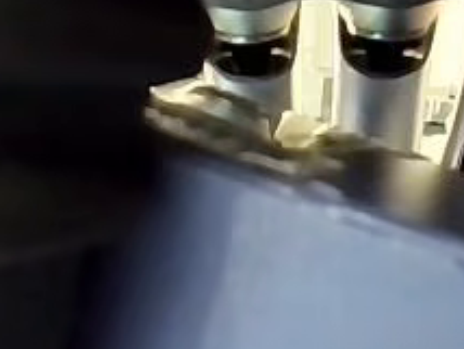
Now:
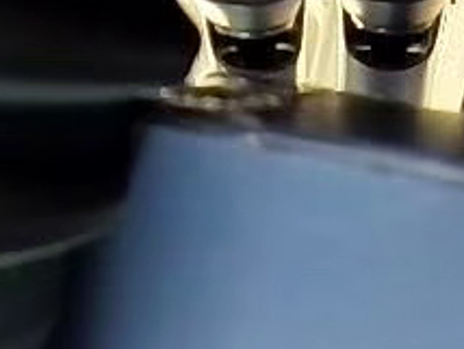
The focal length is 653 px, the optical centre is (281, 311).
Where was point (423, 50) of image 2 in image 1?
on the gripper
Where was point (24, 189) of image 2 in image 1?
on the gripper
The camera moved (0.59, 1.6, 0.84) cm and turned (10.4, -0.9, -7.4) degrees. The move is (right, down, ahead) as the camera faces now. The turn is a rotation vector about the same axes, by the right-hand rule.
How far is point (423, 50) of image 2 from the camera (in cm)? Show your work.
Same point in image 1: it moves with the camera, so can't triangulate
Estimated depth ≈ 13.4 cm
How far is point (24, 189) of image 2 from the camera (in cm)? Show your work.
Same point in image 1: it moves with the camera, so can't triangulate
Estimated depth ≈ 5.9 cm
